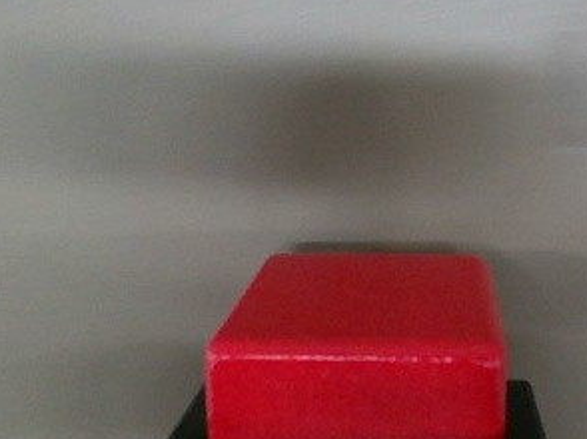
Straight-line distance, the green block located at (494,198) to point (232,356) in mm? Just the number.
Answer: not in view
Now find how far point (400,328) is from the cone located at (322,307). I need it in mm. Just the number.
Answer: not in frame
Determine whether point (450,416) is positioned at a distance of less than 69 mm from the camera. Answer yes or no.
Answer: no
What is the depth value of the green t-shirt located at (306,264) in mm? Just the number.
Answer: not in frame
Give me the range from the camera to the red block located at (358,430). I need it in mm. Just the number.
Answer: 130
